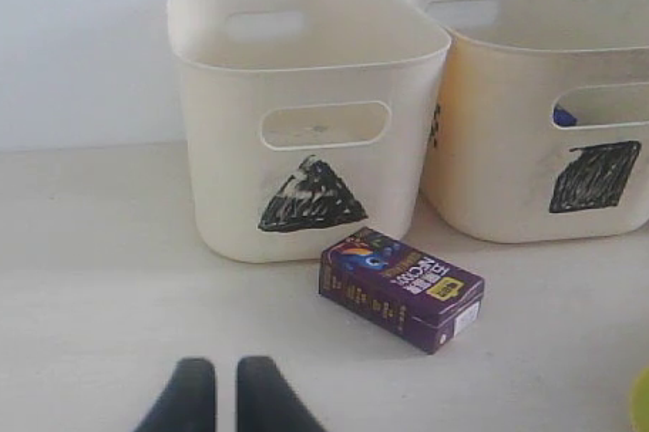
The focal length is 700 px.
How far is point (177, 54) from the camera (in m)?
0.426
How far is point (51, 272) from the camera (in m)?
0.485
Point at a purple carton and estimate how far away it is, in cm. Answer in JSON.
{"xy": [406, 290], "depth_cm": 39.9}
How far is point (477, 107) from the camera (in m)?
0.449
